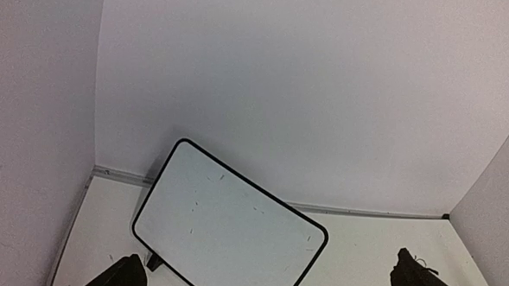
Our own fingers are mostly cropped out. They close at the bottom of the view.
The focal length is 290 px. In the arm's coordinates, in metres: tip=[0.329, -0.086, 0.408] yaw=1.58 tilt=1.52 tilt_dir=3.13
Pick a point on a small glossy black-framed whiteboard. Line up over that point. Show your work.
Small glossy black-framed whiteboard: pixel (238, 244)
Going straight down, the gripper lands: below the picture
Offset right in the picture ≈ 0.049 m
Offset up in the picture ≈ 0.234 m
Picture right, in the arm's axes = (cos(yaw), sin(yaw)) = (cos(1.58), sin(1.58)) = (-0.009, 1.000)
Picture up, in the arm's axes = (-sin(yaw), cos(yaw)) = (-1.000, -0.009)
Move = offset right × picture right + offset up × picture up = 0.049 × (-0.009, 1.000) + 0.234 × (-1.000, -0.009) = (-0.234, 0.047) m
Target = tip + move = (0.329, -0.086) + (-0.234, 0.047) = (0.095, -0.039) m
Distance to move = √((-0.234)² + 0.047²) = 0.239 m
Lined up to begin with (within 0.02 m)? 0.239 ≥ 0.02, so no
